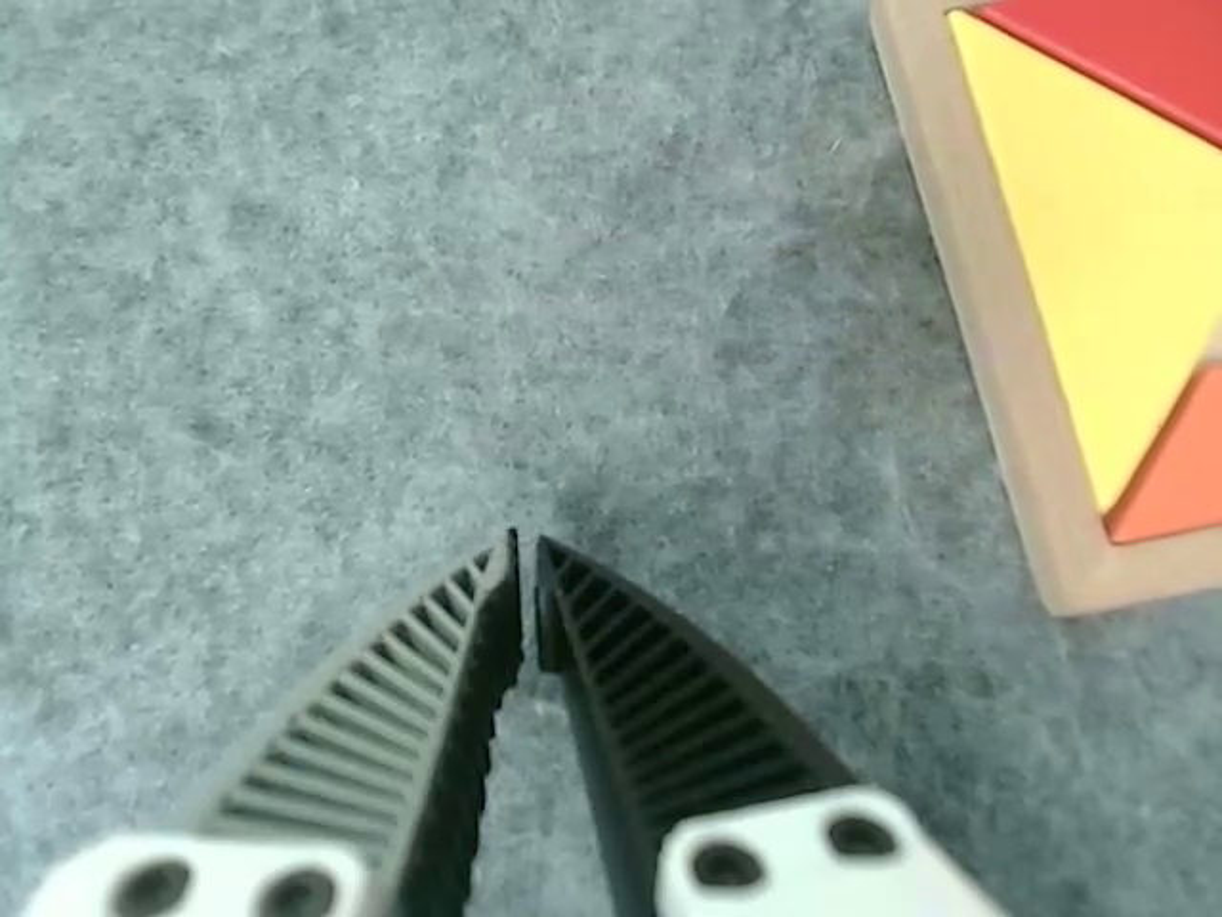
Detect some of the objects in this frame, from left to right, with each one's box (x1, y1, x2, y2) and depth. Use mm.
1. yellow triangle block: [949, 11, 1222, 512]; 152 mm
2. red puzzle block: [976, 0, 1222, 147]; 156 mm
3. red puzzle block: [1107, 363, 1222, 544]; 144 mm

